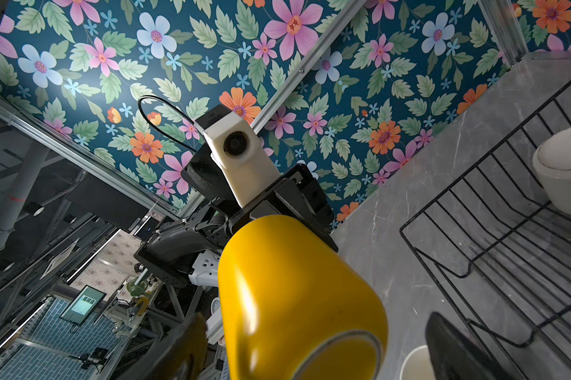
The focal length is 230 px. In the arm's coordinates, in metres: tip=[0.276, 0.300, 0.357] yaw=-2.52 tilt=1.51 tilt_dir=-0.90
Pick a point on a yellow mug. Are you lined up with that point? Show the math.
Yellow mug: pixel (291, 296)
Spot straight below the gripper: (367, 363)
Gap right in the picture ~ -0.001 m
Gap up in the picture ~ 0.007 m
Picture right, in the arm's axes = (cos(yaw), sin(yaw)) = (cos(-2.52), sin(-2.52)) = (-0.813, -0.582)
Picture up, in the arm's axes = (-sin(yaw), cos(yaw)) = (0.582, -0.813)
Move = gap right * picture right + gap up * picture up = -0.001 * (-0.813, -0.582) + 0.007 * (0.582, -0.813) = (0.005, -0.005) m
New position = tip + move = (0.276, 0.300) + (0.005, -0.005) = (0.281, 0.295) m
Distance to move = sqrt(0.005**2 + (-0.005)**2) = 0.007 m
Lined up (within 0.02 m)? 0.007 < 0.02, so yes
